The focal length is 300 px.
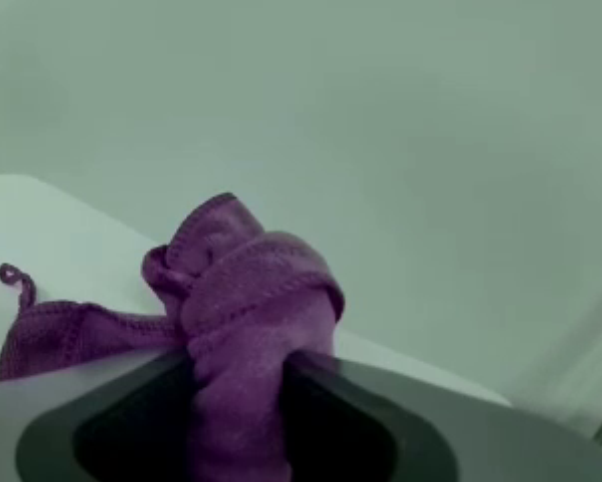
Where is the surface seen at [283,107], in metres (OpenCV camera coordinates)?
(-0.017, -0.162, 0.349)

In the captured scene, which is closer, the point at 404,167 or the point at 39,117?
the point at 404,167

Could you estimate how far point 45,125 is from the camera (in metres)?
0.43

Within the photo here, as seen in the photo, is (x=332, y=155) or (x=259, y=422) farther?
(x=332, y=155)

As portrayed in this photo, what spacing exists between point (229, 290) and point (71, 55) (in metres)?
0.55

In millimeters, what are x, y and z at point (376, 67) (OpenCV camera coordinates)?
(91, -190, 310)

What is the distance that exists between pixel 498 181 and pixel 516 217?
5.1 cm

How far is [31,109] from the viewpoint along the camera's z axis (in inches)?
16.60

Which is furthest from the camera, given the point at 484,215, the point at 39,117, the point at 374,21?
the point at 39,117

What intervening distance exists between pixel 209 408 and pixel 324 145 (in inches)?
12.52

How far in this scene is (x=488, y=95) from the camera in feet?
0.97

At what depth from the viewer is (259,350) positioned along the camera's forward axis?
105mm

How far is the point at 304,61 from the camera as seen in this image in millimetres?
322

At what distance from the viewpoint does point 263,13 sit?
0.30 metres

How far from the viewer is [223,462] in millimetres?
98

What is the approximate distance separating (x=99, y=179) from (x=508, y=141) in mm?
606

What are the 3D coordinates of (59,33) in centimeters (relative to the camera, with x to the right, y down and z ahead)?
(-41.1, -36.2, 34.7)

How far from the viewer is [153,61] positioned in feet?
1.15

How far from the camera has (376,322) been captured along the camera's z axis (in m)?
0.44

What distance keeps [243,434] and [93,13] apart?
570mm

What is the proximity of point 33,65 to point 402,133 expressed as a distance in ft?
2.17

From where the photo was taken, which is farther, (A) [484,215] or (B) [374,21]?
(A) [484,215]

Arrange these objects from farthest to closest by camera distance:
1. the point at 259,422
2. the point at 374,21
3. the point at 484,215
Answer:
the point at 484,215 > the point at 374,21 > the point at 259,422
